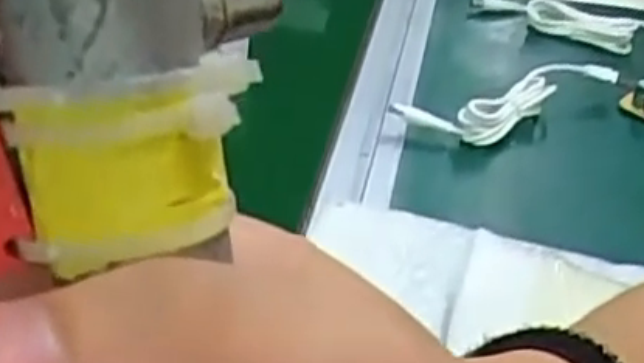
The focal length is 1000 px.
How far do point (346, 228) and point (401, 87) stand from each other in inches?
9.64

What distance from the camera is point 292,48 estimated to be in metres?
0.844

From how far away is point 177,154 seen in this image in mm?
124

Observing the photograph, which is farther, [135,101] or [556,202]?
[556,202]

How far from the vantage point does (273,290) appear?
0.122 m

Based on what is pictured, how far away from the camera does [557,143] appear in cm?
63.8

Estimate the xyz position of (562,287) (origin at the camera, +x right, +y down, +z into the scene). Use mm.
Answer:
(109, 48, 448)

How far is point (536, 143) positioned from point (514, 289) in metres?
0.207

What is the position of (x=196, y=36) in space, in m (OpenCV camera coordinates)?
(-0.016, -0.018, 0.127)

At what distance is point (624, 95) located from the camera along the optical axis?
674mm

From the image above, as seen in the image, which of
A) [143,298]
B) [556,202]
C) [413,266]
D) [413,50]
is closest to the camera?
[143,298]

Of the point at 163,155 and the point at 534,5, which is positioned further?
the point at 534,5

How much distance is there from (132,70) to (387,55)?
24.70 inches

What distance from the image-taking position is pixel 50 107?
0.119 meters

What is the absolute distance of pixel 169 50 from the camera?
122 mm

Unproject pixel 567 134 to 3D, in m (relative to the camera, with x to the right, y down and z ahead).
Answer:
(0.158, -0.030, 0.645)

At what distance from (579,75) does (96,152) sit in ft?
1.912

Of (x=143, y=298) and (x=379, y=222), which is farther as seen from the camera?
(x=379, y=222)

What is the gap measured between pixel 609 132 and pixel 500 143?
0.096 m

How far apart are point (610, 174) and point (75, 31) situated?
56.4 cm

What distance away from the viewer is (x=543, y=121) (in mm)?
637

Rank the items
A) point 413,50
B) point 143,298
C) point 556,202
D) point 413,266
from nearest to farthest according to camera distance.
point 143,298 < point 413,266 < point 556,202 < point 413,50

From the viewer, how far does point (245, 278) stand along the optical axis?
0.120 m
